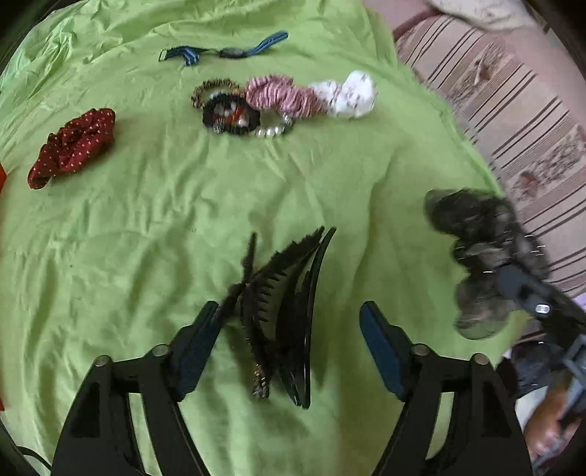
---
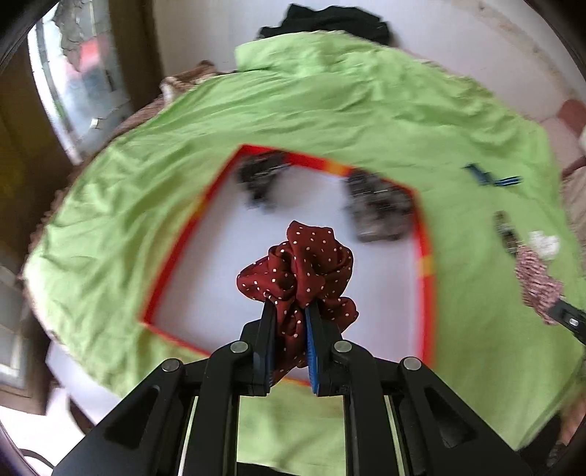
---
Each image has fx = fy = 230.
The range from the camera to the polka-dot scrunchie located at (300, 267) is 11.5cm.
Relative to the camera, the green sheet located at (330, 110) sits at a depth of 43.2cm.
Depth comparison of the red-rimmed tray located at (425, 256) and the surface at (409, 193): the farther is the surface at (409, 193).
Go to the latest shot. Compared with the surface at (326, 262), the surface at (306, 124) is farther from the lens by 26.1cm.
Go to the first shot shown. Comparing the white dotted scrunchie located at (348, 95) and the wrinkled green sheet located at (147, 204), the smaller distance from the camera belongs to the wrinkled green sheet.
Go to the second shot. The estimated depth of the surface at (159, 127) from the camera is 36.4cm.
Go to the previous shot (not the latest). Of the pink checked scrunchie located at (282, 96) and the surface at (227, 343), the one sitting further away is the pink checked scrunchie located at (282, 96).
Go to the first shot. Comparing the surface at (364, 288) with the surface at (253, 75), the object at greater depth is the surface at (253, 75).
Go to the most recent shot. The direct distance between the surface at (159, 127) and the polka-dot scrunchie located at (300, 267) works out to 45.3cm.
